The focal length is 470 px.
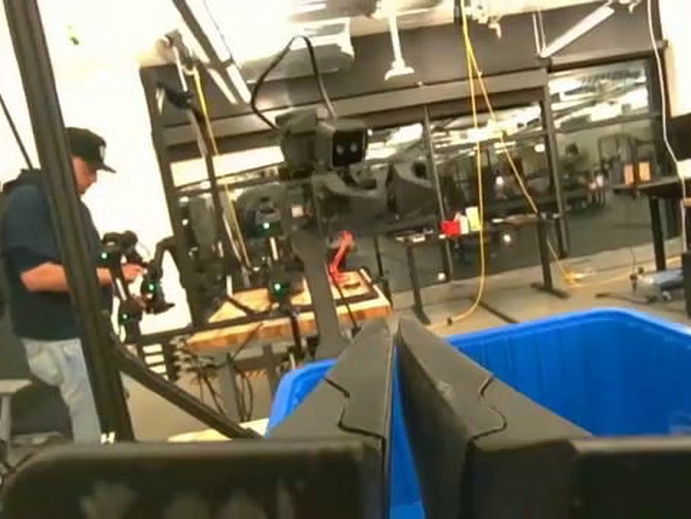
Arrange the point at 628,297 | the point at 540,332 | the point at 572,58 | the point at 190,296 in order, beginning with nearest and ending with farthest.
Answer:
the point at 540,332 → the point at 190,296 → the point at 628,297 → the point at 572,58

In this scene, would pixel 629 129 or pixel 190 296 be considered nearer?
pixel 190 296

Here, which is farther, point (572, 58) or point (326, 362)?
point (572, 58)

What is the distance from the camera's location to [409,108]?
4.87m

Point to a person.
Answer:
[52, 274]

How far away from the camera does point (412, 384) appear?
88mm

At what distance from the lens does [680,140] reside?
139.36 inches

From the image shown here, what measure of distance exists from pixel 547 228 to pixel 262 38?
330.6 cm

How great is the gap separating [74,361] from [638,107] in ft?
17.78

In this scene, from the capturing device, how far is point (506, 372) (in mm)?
581

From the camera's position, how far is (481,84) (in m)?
4.80

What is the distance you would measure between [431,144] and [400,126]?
1.224ft

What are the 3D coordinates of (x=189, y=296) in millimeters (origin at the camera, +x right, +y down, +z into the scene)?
(-764, 179, 2323)

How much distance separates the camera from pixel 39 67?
0.70m

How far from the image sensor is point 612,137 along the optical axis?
4793 mm

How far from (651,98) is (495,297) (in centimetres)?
265.8

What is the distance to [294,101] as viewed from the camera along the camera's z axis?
16.101 feet

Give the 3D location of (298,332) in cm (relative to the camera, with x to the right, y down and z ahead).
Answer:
(-17.6, 27.4, 178.5)
